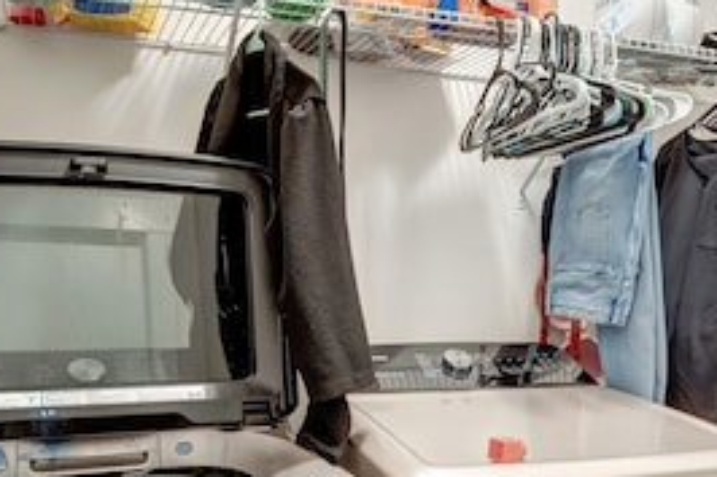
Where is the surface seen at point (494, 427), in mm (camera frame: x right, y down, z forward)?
(262, 367, 1426)

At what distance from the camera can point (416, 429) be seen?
134 centimetres

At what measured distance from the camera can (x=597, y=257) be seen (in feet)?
5.42

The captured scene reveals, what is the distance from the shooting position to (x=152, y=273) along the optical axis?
1.26 meters

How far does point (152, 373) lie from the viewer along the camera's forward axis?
3.93 ft

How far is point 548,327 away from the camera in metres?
1.94

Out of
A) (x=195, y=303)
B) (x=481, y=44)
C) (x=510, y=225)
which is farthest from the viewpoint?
(x=510, y=225)

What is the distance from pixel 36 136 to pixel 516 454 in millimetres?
1154

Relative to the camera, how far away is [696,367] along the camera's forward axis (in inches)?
63.0

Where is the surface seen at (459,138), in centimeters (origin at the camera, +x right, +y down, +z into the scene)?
(25, -25, 193)

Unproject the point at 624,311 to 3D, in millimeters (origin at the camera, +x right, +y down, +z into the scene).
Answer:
(565, 160, 1600)

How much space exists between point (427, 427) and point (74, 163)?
2.50ft

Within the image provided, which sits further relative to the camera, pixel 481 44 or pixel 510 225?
pixel 510 225

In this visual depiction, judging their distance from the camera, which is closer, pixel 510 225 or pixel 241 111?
pixel 241 111

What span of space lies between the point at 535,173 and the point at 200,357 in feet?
3.56

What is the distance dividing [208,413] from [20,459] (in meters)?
0.29

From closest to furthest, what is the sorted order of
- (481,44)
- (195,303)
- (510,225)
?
(195,303), (481,44), (510,225)

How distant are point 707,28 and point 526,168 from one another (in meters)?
0.78

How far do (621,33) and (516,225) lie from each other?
0.52 m

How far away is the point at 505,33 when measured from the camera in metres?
1.61

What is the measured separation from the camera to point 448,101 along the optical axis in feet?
6.37

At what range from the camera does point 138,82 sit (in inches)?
65.8
